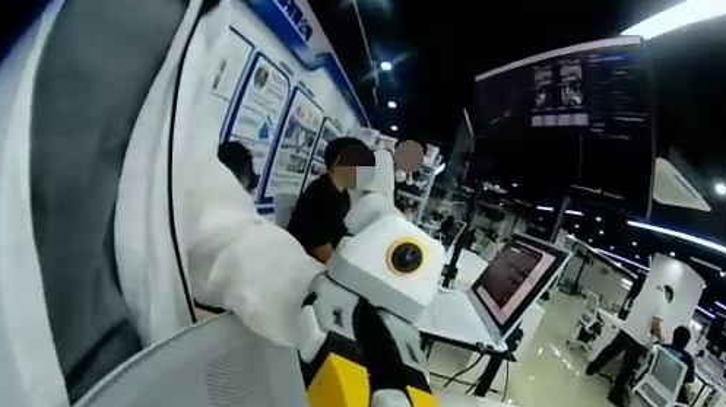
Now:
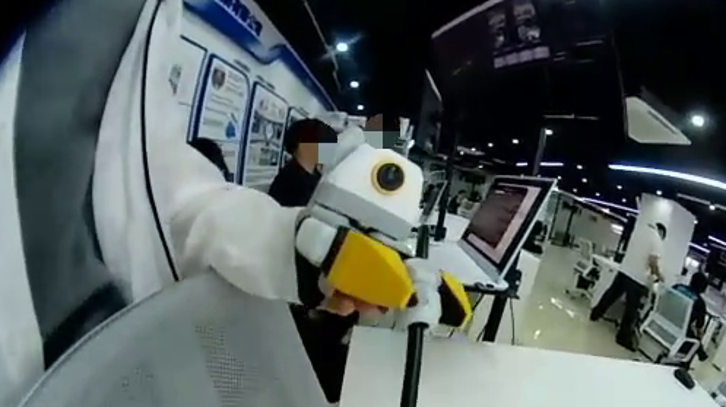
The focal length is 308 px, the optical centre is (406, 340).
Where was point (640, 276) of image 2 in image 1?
[641, 336]
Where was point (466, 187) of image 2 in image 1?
[485, 224]
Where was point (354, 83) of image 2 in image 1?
[391, 104]
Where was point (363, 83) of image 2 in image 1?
[400, 105]
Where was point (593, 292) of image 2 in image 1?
[593, 346]
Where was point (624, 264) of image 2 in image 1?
[627, 322]
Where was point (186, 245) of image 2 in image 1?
[208, 278]
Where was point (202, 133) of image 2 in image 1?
[236, 131]
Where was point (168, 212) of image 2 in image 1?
[190, 244]
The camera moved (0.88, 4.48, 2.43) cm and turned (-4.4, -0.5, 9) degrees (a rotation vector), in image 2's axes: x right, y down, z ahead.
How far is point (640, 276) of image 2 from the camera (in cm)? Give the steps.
Same point in image 1: (641, 336)
Lens distortion: too large to triangulate
Depth ≈ 260.6 cm
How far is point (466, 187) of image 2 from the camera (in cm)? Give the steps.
Same point in image 1: (485, 224)
Lens distortion: too large to triangulate
Depth ≈ 463.6 cm
